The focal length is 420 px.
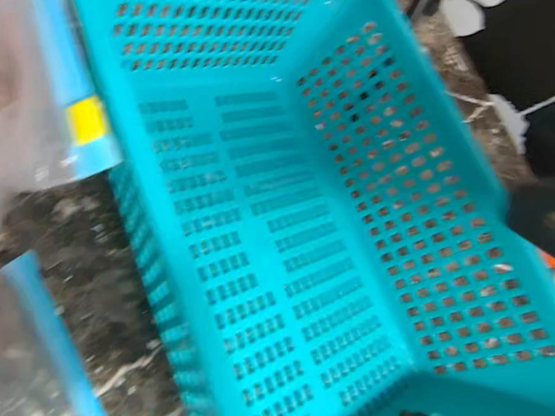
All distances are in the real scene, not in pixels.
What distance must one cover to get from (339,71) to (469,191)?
13.3 cm

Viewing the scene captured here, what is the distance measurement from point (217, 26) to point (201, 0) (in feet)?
0.10

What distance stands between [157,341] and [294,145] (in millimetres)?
204

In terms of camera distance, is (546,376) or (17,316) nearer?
(17,316)

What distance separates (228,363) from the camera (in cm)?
15.6

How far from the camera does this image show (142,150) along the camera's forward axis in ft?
0.54

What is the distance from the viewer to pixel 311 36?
1.243 feet

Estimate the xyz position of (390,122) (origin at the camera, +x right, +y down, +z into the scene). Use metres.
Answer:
(0.083, -0.064, 0.359)

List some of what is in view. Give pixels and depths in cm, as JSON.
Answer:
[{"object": "yellow slider", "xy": [85, 122], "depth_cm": 13.3}]

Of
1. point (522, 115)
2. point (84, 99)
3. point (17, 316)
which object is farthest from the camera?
point (522, 115)

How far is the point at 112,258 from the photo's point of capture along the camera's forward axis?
0.25 m

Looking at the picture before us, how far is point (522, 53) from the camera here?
0.72 metres

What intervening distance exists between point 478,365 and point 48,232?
30.8cm

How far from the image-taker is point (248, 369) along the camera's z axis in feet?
0.91

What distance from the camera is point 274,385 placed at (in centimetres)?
28.3

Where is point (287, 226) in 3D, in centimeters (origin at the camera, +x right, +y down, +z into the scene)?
(0.4, 1.3, 34.2)

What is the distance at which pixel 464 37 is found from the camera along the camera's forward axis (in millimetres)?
776

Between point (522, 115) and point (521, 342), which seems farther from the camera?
point (522, 115)
